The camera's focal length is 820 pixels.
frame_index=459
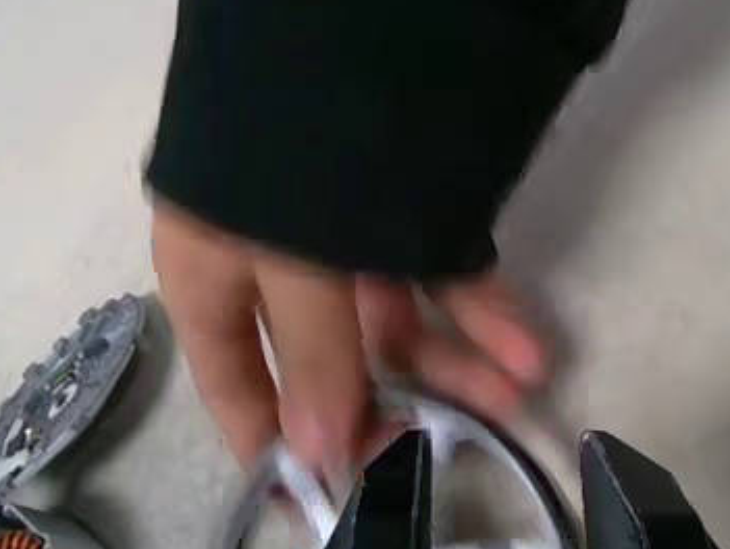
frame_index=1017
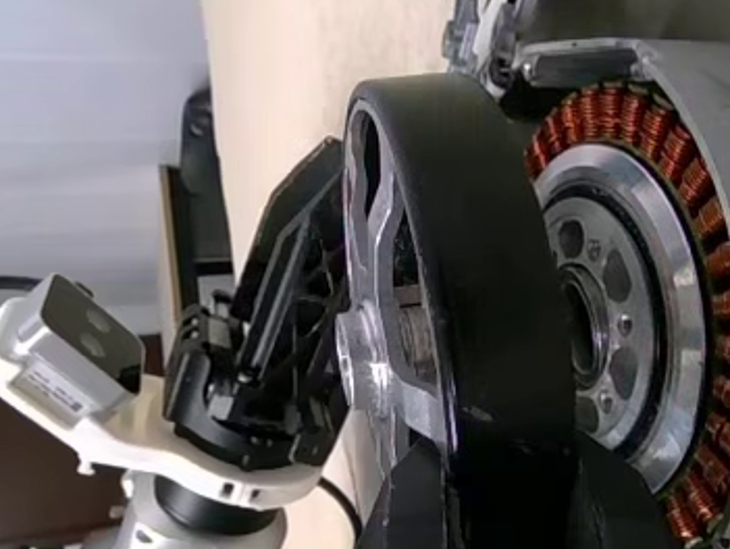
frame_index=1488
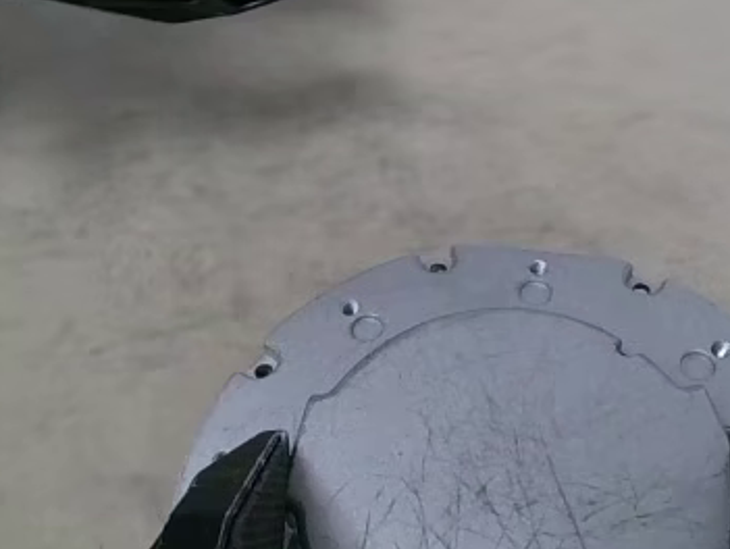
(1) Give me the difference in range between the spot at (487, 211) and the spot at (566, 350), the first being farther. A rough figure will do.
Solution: By about 7 cm.
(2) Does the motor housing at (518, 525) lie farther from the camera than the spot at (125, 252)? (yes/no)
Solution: no
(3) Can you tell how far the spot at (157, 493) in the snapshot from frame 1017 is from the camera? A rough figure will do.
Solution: I'd estimate 28 cm.
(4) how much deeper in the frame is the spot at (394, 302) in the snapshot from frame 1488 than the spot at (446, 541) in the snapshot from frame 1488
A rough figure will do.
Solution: It's 3 cm deeper.
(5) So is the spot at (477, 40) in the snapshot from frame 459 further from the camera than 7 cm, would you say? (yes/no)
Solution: yes
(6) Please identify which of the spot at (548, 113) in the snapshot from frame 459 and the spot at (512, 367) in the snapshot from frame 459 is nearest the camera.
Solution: The closer one is the spot at (548, 113) in the snapshot from frame 459.
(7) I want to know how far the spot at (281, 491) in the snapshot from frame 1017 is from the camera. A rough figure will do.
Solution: It's 27 cm away.
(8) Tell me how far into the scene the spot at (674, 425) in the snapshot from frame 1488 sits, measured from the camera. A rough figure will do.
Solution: I'd say 10 cm.
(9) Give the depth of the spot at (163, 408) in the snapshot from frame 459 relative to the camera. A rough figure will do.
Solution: I'd estimate 25 cm.
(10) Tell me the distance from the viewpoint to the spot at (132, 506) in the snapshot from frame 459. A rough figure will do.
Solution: Depth: 24 cm.
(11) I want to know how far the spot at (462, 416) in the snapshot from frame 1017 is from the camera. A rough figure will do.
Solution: Depth: 8 cm.
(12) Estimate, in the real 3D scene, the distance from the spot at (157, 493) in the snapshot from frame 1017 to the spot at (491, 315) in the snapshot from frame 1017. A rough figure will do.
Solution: Just about 22 cm.
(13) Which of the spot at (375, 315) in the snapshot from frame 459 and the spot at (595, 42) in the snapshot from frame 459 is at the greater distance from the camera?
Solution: The spot at (375, 315) in the snapshot from frame 459.
